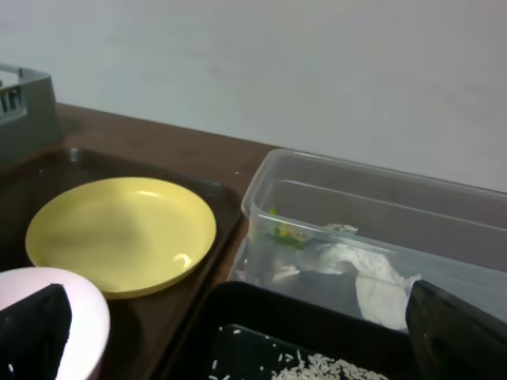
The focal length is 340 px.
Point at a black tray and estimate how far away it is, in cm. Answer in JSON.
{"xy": [282, 326], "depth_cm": 27.0}
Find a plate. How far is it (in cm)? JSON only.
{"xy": [123, 231], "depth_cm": 36.8}
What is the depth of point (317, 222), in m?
0.365
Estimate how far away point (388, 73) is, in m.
0.520
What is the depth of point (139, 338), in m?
0.265
